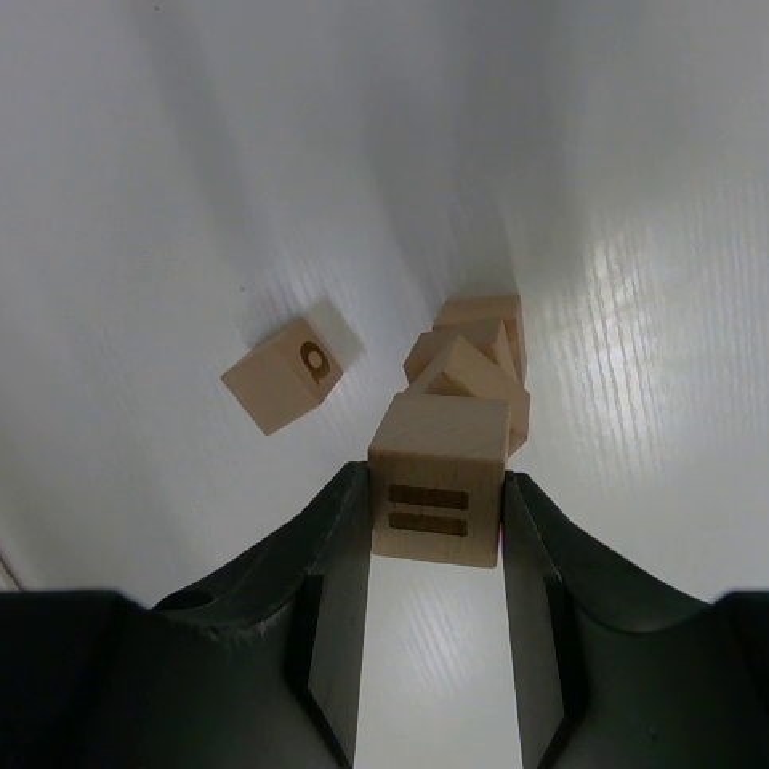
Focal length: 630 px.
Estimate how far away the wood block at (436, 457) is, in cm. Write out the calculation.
Real size ≈ 3.9 cm
Edge pixels: (428, 559), (442, 396)
Size in the image = √((442 - 428)² + (559 - 396)²) = 164 px
Distance = focal length · real size / size in the image = 630 · 3.9 / 164 = 15.0 cm
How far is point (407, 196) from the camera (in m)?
0.23
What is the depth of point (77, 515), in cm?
32.1
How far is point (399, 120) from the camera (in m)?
0.22
